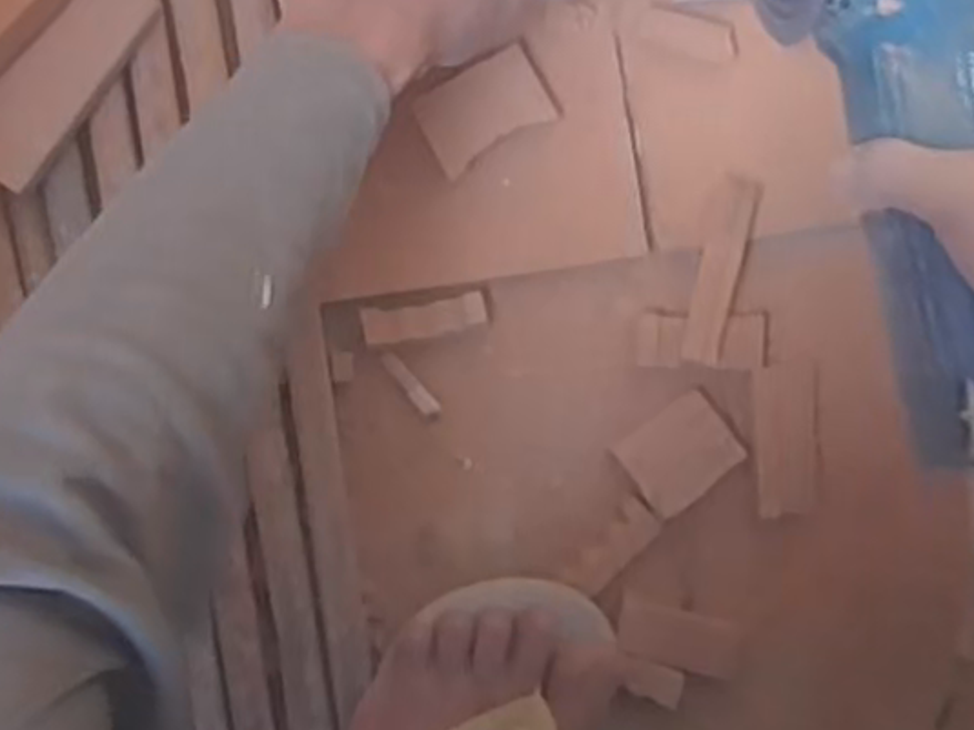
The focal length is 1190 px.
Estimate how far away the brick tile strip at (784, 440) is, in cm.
59.2
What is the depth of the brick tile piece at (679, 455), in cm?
59.9
